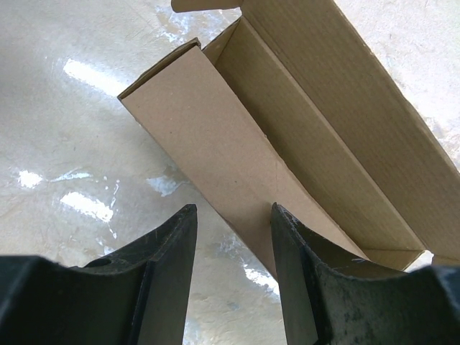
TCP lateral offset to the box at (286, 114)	Right 3.2 centimeters.
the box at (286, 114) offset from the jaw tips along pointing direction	5.7 centimeters.
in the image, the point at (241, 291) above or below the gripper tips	Below.
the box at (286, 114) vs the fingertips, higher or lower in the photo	Higher.
